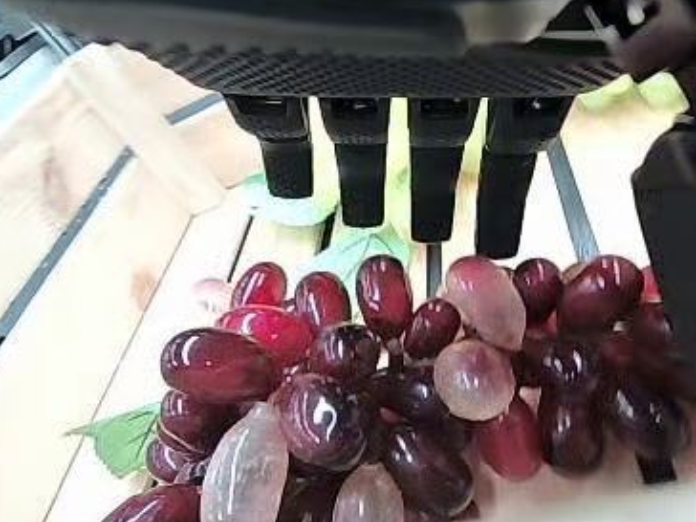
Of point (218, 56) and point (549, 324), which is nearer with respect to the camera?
point (218, 56)

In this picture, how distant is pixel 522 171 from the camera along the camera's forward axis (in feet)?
0.478

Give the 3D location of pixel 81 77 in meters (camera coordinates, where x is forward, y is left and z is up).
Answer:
(0.364, 0.160, 0.111)

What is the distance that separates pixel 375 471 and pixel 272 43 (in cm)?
14.0

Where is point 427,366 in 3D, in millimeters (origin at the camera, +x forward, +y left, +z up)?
(189, -26, -35)

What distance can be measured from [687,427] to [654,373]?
0.055 feet

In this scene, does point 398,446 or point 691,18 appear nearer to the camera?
point 691,18

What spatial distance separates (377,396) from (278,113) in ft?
0.316

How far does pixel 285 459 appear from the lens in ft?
0.526

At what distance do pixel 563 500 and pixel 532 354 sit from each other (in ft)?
0.143

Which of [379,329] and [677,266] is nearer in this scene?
[677,266]

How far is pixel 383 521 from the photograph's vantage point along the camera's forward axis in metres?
0.165

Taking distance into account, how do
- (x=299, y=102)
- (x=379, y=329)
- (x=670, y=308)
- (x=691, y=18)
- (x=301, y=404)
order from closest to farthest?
1. (x=691, y=18)
2. (x=670, y=308)
3. (x=299, y=102)
4. (x=301, y=404)
5. (x=379, y=329)

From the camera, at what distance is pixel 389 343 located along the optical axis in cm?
20.2

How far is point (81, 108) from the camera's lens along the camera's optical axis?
36.3cm

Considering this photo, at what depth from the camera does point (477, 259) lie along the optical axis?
18.5 centimetres

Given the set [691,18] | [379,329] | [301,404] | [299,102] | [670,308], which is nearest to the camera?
[691,18]

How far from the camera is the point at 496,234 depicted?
0.156 m

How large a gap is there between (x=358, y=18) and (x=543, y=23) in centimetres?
2.1

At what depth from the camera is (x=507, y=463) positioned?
174mm

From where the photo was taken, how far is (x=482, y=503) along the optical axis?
0.178 meters

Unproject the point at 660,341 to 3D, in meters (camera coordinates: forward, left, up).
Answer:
(0.163, -0.091, -0.023)
